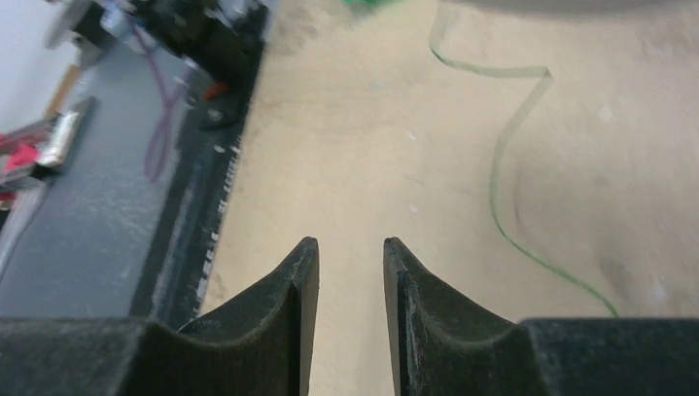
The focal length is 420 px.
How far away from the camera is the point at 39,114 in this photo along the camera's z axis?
95.41 inches

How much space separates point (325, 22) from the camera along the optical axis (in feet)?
1.713

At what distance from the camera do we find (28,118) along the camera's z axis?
237.2 cm

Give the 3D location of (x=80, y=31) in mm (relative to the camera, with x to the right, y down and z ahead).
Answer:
(-554, -342, 870)

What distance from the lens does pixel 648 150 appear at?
271mm

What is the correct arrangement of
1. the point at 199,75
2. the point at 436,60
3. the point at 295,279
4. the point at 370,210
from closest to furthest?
the point at 295,279 → the point at 370,210 → the point at 436,60 → the point at 199,75

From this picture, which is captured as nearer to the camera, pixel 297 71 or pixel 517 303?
pixel 517 303

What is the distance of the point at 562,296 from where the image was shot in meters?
0.264

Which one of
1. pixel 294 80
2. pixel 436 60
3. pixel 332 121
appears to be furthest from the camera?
pixel 294 80

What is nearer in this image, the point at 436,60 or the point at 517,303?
the point at 517,303

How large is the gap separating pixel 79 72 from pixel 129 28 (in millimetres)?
308

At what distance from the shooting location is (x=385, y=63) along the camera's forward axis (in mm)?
436

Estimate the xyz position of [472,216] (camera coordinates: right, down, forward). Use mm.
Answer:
(93, 14, 318)

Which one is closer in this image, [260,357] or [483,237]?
[260,357]

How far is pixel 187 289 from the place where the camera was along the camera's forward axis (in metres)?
0.452

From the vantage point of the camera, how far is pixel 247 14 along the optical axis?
0.606m

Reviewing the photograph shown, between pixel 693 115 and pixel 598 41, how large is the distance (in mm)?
92

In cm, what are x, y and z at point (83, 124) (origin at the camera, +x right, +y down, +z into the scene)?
(-50.0, -13.9, 79.4)

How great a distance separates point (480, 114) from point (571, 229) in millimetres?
122

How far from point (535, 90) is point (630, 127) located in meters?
0.077

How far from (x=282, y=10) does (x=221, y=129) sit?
0.643 feet

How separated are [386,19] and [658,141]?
0.297 m

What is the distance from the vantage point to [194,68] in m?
0.631
